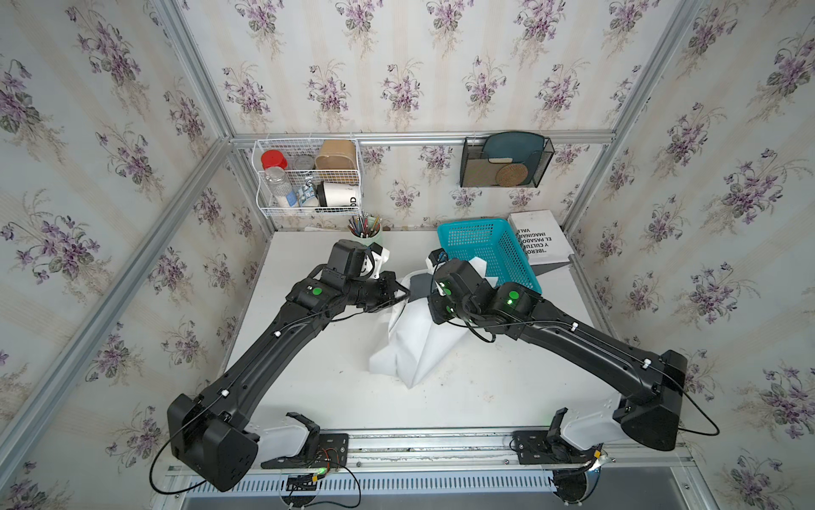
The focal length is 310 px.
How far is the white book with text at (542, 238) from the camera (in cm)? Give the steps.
Real size ≈ 20.6 cm
Endpoints: (531, 213), (553, 263)
Apparent size = √((553 − 531)² + (263 − 213)²) = 55 px
Depth = focal length × real size / apparent size = 310 × 20.6 / 55 = 116.1 cm
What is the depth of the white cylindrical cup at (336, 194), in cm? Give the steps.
Real size ≈ 12.8 cm
Endpoints: (315, 194), (358, 194)
Apparent size = 358 − 315 = 43 px
Depth = focal length × real size / apparent size = 310 × 12.8 / 43 = 92.3 cm
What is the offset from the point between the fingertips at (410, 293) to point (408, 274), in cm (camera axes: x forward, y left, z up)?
1.6, 0.3, 4.4
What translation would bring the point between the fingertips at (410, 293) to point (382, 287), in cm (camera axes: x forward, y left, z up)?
-8.0, 5.8, 2.3
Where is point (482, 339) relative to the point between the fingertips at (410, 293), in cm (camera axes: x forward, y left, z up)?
-13.5, -13.7, -7.2
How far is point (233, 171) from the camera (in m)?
1.012
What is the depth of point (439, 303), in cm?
63.7
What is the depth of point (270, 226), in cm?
122.1
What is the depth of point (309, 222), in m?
1.249
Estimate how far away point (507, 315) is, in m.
0.475
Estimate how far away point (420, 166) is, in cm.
108.0
